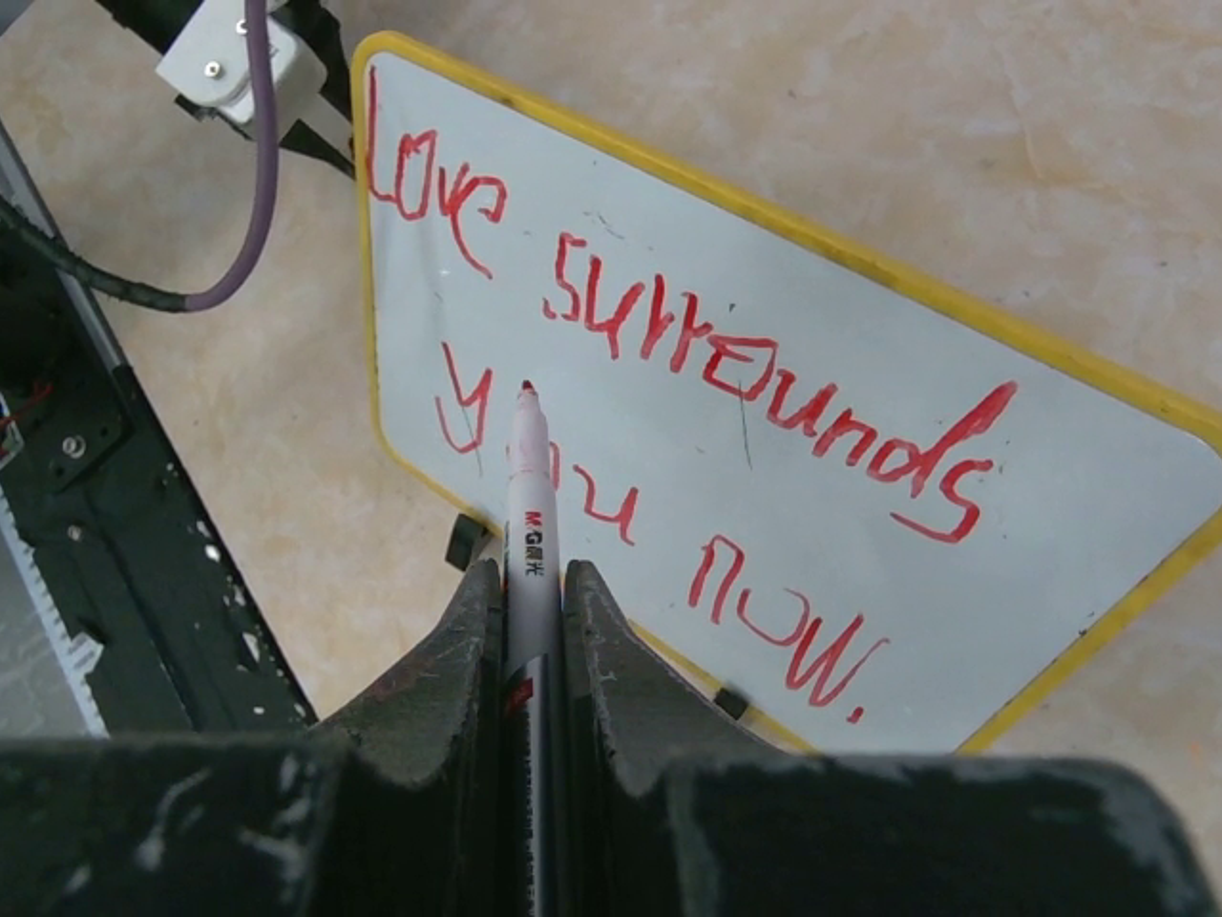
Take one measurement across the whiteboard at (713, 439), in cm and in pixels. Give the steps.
Real size: about 29.9 cm
Opposite edges: (367, 277), (1117, 629)
Size in pixels = sqrt((1117 - 367)^2 + (629 - 277)^2) = 828 px
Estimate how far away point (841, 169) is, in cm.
40.5
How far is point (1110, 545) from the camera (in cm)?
21.5
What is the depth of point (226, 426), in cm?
49.5
